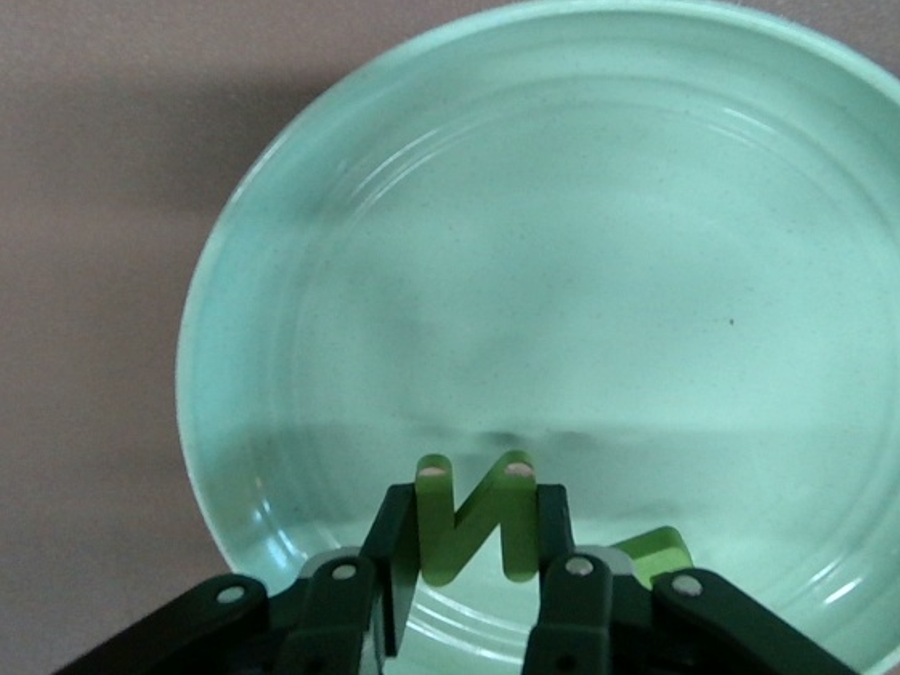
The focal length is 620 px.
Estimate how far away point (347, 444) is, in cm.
17.0
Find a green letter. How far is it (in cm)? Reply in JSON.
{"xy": [474, 520], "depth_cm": 14.6}
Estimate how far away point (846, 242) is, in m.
0.15
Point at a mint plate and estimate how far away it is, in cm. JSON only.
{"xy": [672, 226], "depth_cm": 14.9}
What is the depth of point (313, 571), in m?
0.13
